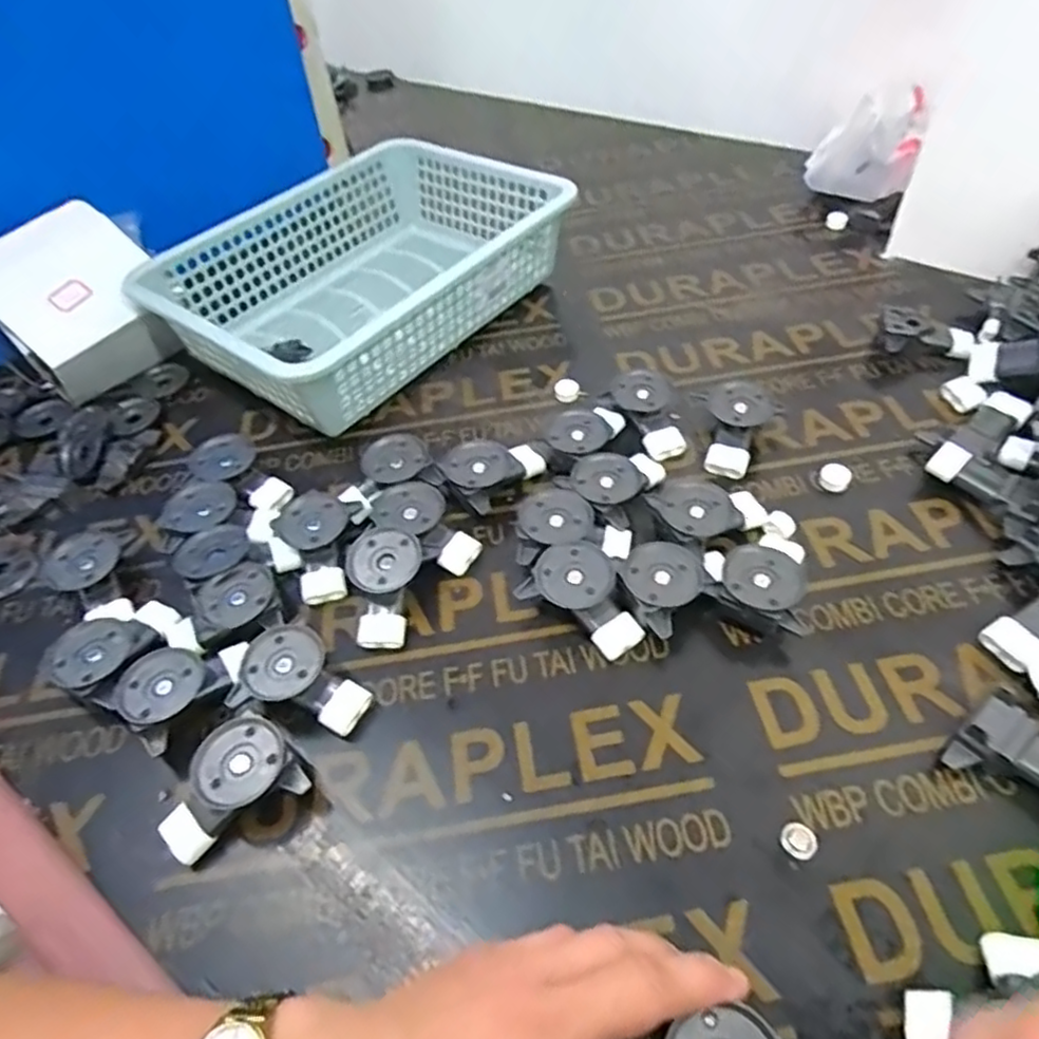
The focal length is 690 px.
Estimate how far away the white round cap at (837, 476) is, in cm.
44.7
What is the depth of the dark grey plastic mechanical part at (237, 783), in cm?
33.1
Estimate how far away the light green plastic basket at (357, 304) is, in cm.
58.0
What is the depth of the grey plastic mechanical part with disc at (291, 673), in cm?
36.8
